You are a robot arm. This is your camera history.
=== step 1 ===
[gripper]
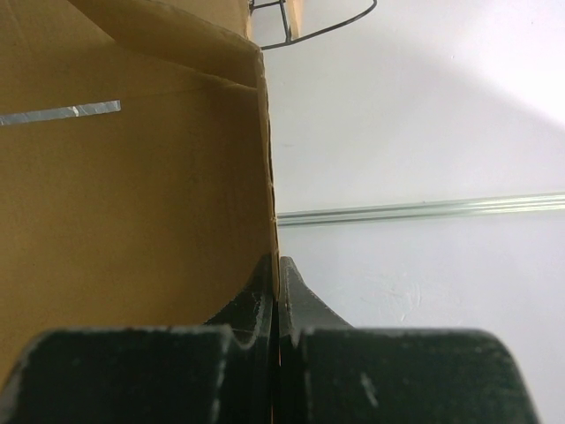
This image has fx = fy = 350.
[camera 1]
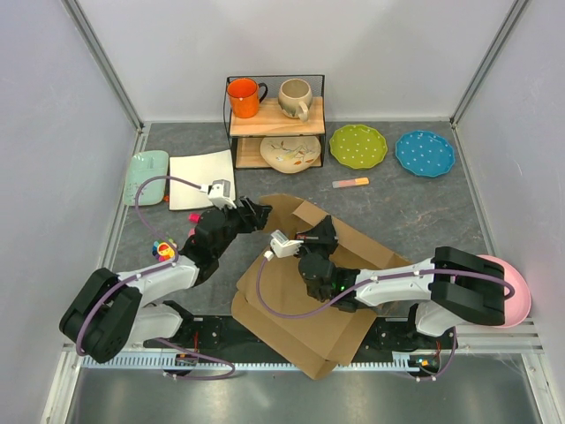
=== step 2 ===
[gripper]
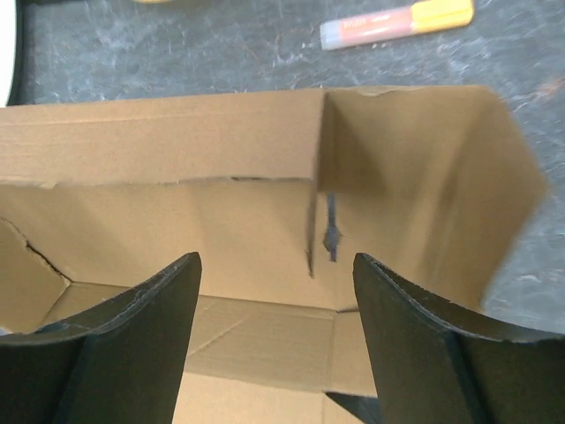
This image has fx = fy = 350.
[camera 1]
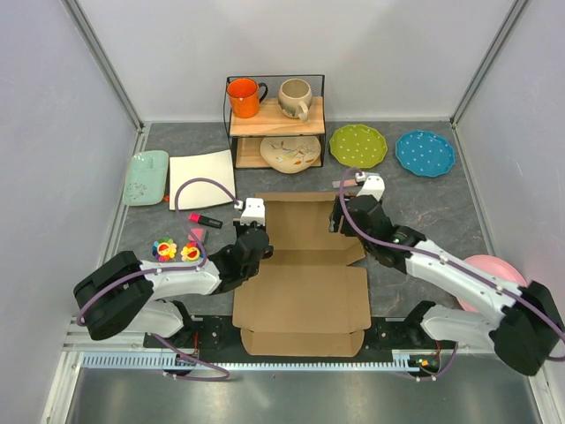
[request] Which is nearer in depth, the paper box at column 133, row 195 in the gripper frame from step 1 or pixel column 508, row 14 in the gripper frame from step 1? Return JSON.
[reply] {"estimate": "paper box at column 133, row 195 in the gripper frame from step 1"}
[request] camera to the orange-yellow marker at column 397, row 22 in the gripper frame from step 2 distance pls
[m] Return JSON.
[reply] {"estimate_m": 0.271}
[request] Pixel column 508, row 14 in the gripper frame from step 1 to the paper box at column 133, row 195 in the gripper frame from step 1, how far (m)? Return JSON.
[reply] {"estimate_m": 0.620}
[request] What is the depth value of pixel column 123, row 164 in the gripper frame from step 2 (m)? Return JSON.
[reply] {"estimate_m": 0.143}
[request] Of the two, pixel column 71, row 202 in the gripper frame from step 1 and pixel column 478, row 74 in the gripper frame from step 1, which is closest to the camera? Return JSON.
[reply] {"estimate": "pixel column 71, row 202 in the gripper frame from step 1"}
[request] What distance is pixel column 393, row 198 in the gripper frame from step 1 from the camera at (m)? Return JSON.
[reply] {"estimate_m": 0.810}
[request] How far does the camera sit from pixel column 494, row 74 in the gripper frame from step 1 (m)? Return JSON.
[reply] {"estimate_m": 0.581}
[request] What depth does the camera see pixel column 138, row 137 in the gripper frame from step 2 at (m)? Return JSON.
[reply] {"estimate_m": 0.149}
